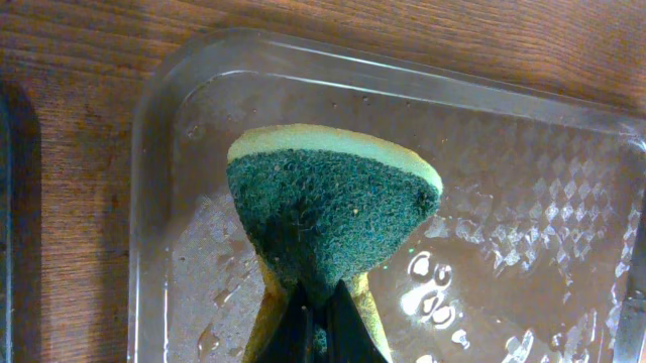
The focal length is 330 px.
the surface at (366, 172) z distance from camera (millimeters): 90
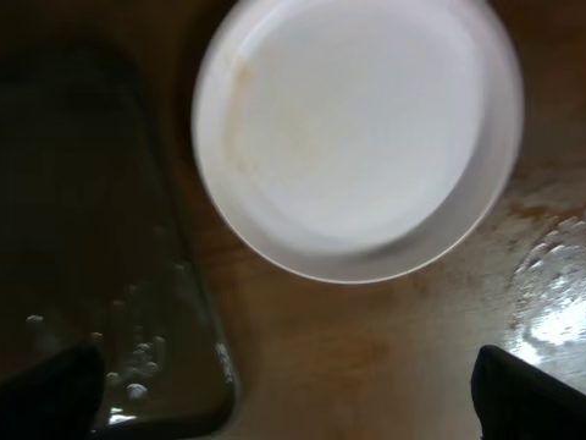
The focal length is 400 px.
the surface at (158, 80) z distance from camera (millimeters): 270
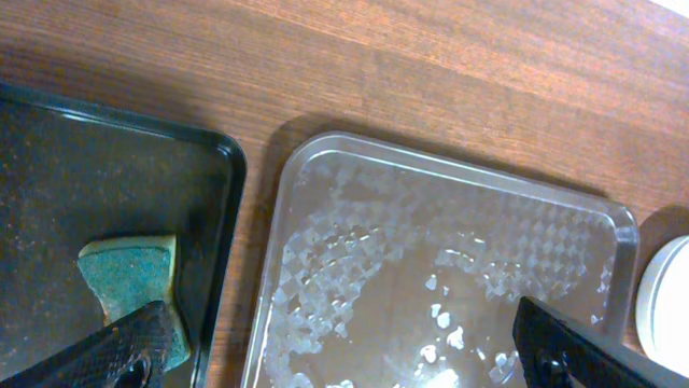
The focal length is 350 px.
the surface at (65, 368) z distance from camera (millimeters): 61
